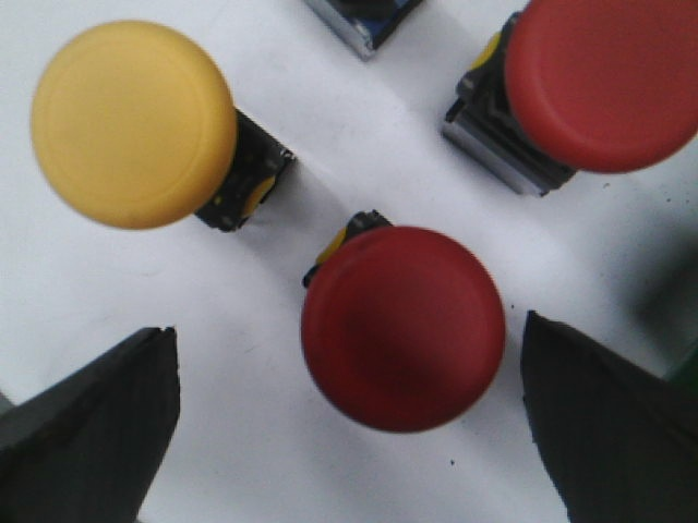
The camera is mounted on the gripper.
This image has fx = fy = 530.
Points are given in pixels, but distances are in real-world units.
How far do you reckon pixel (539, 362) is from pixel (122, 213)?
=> 0.084 m
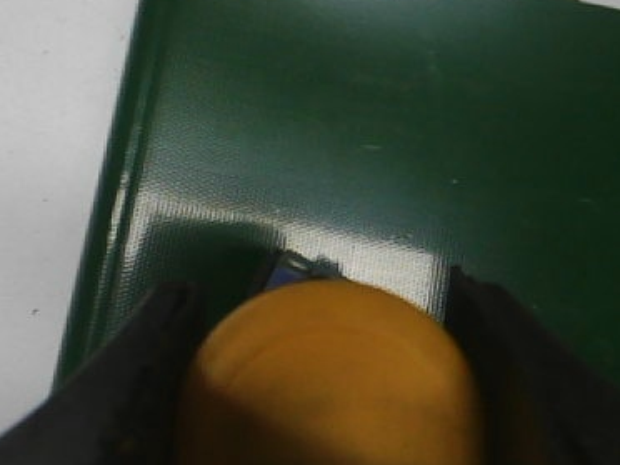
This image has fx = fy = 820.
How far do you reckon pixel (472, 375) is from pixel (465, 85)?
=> 0.110 m
